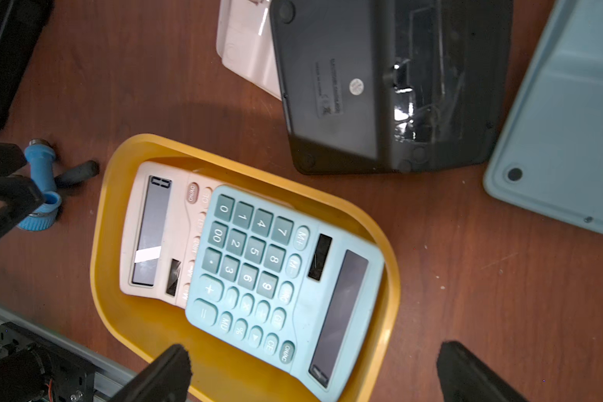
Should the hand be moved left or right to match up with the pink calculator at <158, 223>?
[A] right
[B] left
B
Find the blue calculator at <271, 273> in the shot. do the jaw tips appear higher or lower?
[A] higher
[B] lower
B
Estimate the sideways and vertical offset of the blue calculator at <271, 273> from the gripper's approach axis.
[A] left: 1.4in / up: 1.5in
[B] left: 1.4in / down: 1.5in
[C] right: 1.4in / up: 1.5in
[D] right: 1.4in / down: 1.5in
B
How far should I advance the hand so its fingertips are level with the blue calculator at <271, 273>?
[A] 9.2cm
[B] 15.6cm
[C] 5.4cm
A
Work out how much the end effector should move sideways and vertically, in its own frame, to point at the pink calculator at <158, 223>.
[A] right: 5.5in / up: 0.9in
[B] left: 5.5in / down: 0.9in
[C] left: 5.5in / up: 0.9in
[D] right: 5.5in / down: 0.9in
B
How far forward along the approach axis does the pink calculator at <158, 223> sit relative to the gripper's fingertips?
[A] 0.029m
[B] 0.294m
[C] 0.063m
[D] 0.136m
D
